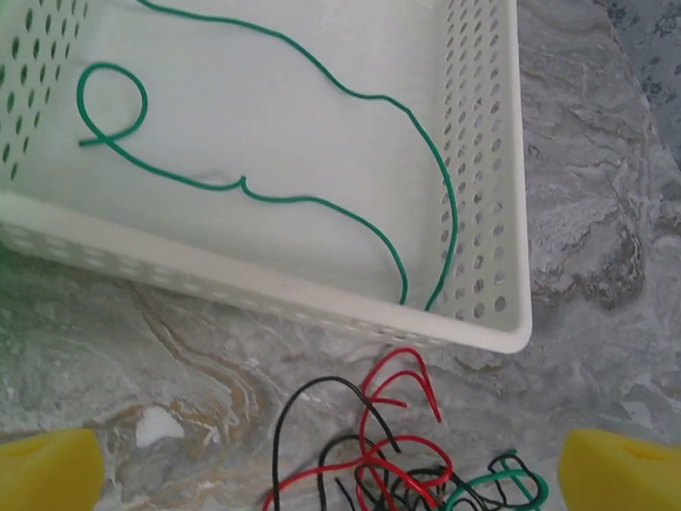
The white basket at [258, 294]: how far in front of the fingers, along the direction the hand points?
~3.5 inches
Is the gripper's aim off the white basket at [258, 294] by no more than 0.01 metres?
no
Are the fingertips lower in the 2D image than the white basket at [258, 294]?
yes
